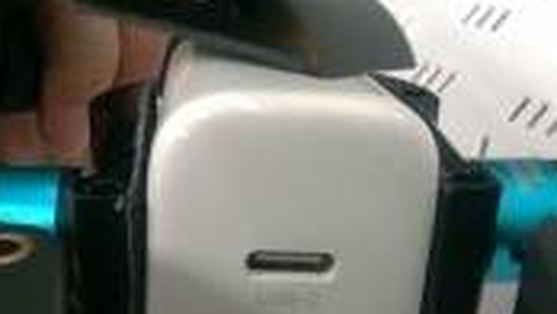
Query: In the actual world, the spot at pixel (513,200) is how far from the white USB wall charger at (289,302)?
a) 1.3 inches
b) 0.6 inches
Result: a)
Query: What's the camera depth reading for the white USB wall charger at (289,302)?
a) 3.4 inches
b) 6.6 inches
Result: a)
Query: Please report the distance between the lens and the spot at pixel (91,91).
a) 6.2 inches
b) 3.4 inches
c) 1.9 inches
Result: a)
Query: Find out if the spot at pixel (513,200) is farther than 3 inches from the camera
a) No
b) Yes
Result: b)
